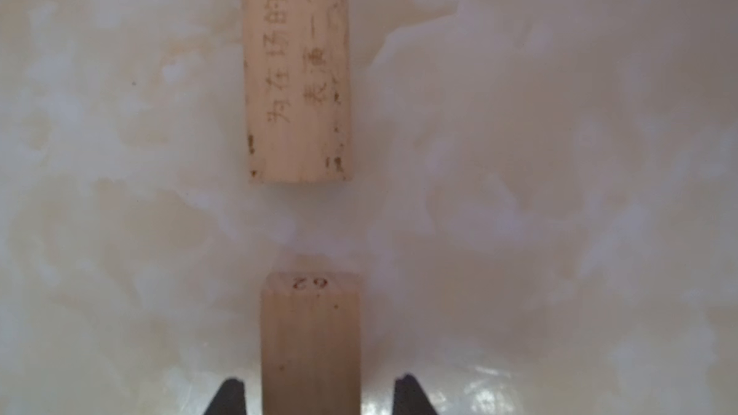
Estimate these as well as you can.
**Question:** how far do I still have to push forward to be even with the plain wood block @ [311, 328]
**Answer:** 8 mm.

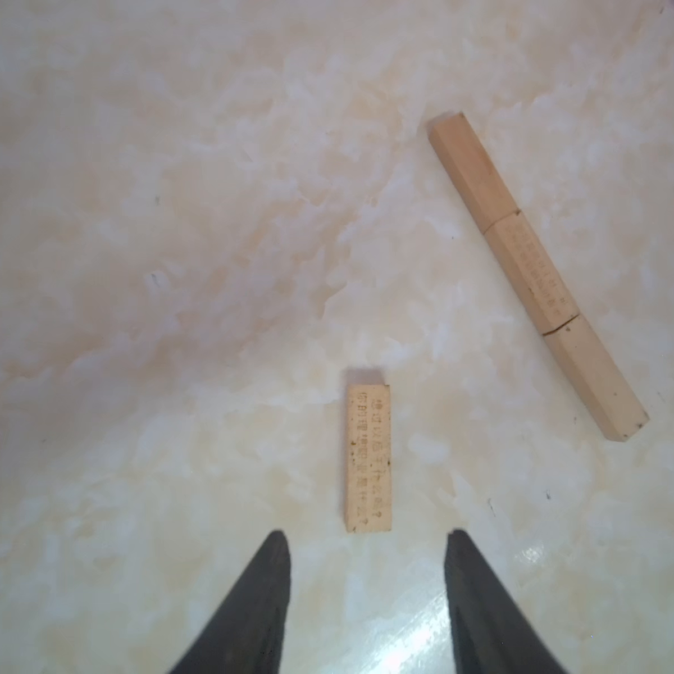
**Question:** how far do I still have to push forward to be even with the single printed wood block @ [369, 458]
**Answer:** 99 mm.

